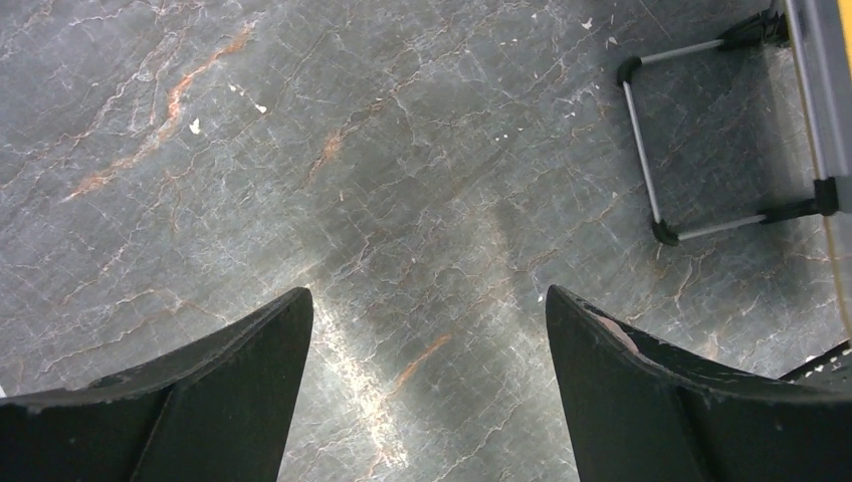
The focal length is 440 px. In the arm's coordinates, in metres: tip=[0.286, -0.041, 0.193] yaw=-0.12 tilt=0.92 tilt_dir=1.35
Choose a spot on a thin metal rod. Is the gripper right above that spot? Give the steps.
Thin metal rod: pixel (628, 94)
Going straight down, the gripper lands at: (398, 275)
Offset right in the picture ≈ 0.191 m
Offset up in the picture ≈ 0.148 m
Picture right, in the arm's axes = (cos(yaw), sin(yaw)) = (cos(-0.12), sin(-0.12)) = (0.993, -0.120)
Picture up, in the arm's axes = (-sin(yaw), cos(yaw)) = (0.120, 0.993)
Move = offset right × picture right + offset up × picture up = 0.191 × (0.993, -0.120) + 0.148 × (0.120, 0.993) = (0.207, 0.124) m
Goal = tip + move = (0.286, -0.041) + (0.207, 0.124) = (0.493, 0.083) m
Length of the move = √(0.207² + 0.124²) = 0.241 m
Lined up (within 0.02 m)? 0.241 ≥ 0.02, so no
